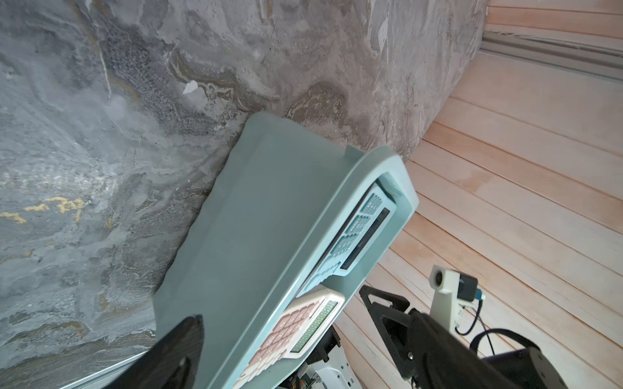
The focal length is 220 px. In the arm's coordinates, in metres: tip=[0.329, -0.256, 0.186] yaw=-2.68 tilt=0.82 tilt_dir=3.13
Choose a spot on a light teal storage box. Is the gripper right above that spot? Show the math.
Light teal storage box: pixel (290, 185)
Going straight down, the gripper lands at: (164, 151)
Error right in the picture ~ 0.050 m
Error up in the picture ~ -0.001 m
Picture right, in the arm's axes = (cos(yaw), sin(yaw)) = (cos(-2.68), sin(-2.68)) = (-0.895, -0.445)
Picture up, in the arm's axes = (-sin(yaw), cos(yaw)) = (0.445, -0.895)
Move = error right * picture right + error up * picture up = 0.050 * (-0.895, -0.445) + (-0.001) * (0.445, -0.895) = (-0.045, -0.021) m
New position = tip + move = (0.329, -0.256) + (-0.045, -0.021) = (0.284, -0.277) m
Distance to move = sqrt((-0.045)**2 + (-0.021)**2) = 0.050 m
Lined up (within 0.02 m)? 0.050 >= 0.02, so no
